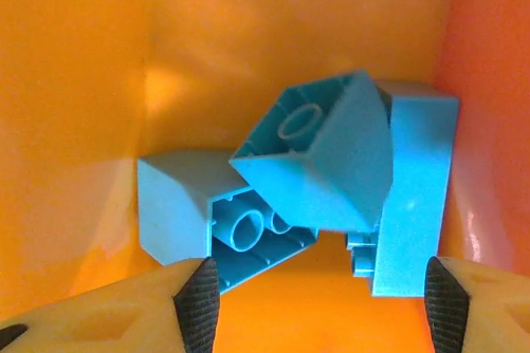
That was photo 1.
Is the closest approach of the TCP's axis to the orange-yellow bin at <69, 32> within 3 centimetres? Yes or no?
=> No
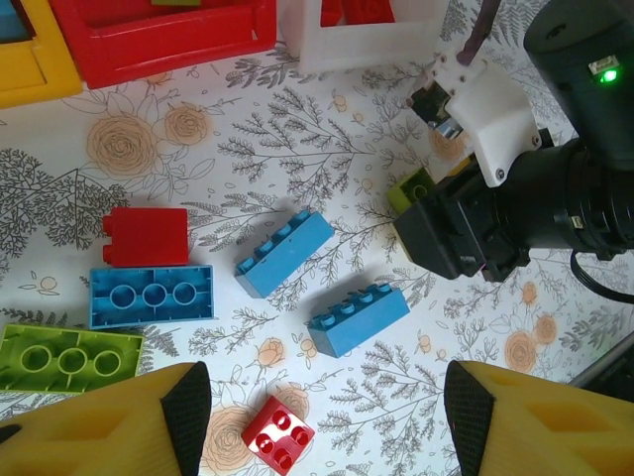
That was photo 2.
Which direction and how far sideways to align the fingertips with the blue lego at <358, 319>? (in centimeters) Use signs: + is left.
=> -2.3
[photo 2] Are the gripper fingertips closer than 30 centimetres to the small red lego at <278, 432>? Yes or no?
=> Yes
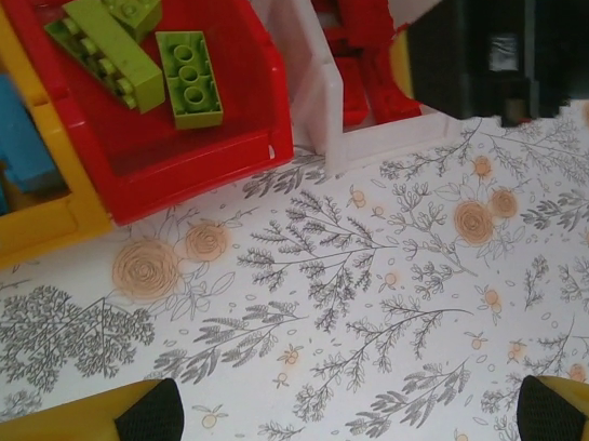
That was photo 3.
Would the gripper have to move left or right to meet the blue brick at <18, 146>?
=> left
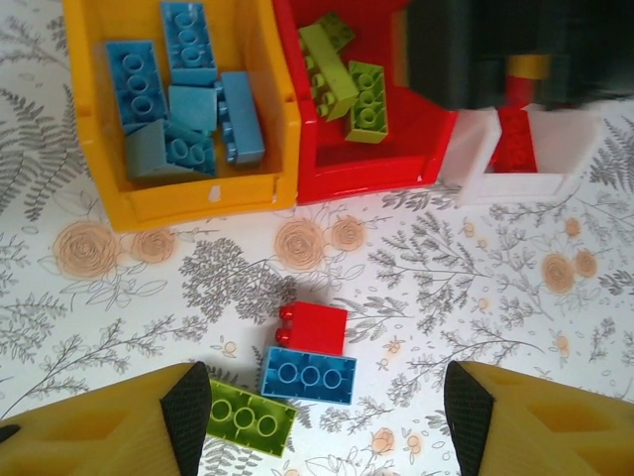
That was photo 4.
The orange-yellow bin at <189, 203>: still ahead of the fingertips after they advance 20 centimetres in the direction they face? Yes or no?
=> No
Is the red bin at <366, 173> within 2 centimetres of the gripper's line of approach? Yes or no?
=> No
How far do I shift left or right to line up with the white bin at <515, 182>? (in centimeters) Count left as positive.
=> -16.3
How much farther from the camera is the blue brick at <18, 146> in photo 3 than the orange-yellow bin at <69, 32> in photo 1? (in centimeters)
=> 13.8
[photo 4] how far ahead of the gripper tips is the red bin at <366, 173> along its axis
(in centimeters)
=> 20.9
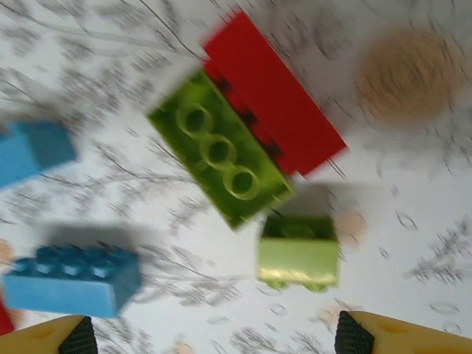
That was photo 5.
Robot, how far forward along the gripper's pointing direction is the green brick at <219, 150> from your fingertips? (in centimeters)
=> 7.3
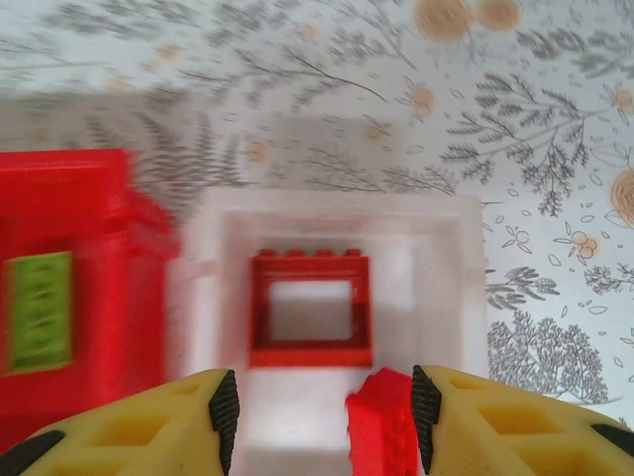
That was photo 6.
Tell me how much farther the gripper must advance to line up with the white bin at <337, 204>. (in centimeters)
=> 8.8
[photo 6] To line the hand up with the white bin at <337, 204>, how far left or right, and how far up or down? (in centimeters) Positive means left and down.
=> (-0.7, -1.4)
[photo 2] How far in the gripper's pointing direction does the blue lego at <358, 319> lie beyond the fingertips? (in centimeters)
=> 13.4
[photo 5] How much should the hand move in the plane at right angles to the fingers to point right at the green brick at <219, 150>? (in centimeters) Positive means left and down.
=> (-0.3, -2.5)
